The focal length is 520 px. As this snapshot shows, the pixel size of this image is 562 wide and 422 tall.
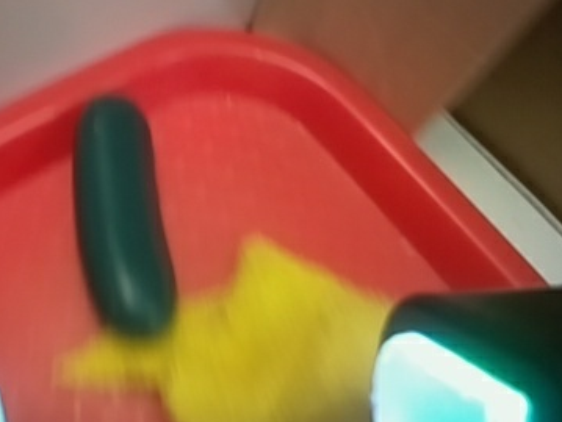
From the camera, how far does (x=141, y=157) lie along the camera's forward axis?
0.471ft

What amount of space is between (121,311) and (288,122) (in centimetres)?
9.2

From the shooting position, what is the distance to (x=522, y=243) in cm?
19.7

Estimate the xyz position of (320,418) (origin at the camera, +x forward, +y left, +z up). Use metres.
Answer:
(0.115, -0.009, -0.045)

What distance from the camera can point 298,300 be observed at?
0.128 meters

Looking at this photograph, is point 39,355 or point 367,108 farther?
point 367,108

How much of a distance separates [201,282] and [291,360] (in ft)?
0.145

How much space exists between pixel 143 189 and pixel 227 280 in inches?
1.46

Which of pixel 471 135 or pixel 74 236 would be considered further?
pixel 471 135

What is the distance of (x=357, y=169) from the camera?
0.179 metres

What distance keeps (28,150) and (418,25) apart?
0.120m

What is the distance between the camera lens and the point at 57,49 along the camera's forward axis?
146 millimetres

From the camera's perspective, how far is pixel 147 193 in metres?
0.140

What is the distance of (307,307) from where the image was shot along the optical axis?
0.126 m

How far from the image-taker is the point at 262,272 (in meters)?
0.139

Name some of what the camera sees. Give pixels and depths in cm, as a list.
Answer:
- plastic pickle [122, 214]: 13.2 cm
- yellow cloth [259, 361]: 11.8 cm

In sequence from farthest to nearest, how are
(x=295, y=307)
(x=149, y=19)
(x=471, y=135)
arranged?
(x=471, y=135), (x=149, y=19), (x=295, y=307)

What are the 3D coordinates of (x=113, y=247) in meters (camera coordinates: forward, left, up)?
(0.128, 0.042, -0.010)
